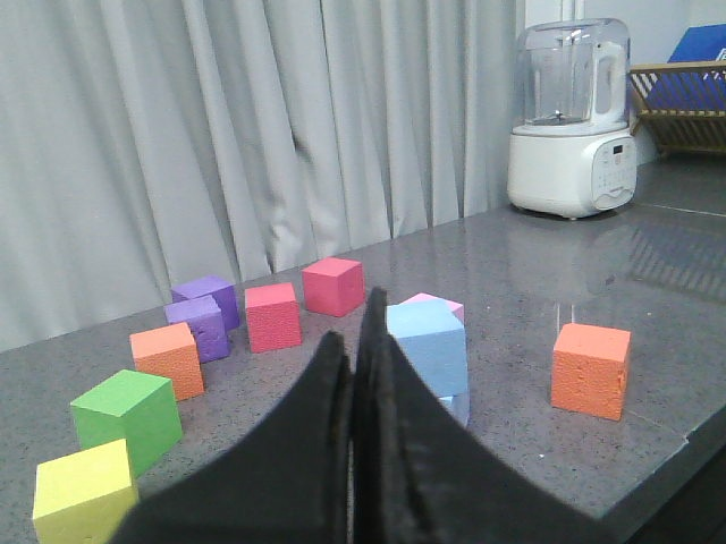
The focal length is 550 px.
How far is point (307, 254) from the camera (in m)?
0.970
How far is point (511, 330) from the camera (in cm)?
67.8
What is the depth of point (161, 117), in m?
0.768
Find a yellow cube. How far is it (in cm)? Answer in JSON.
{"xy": [86, 492], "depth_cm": 37.5}
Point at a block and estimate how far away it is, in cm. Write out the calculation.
Location: (591, 357)
Edge pixels: (583, 412), (596, 326)
Span in pixels = √((596 − 583)² + (412 − 326)²) = 87 px
Real span ≈ 8.1 cm
Depth = focal length × real span / span in pixels = 550 × 8.1 / 87 = 51.2 cm
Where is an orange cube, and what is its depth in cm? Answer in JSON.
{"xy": [165, 351], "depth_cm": 56.3}
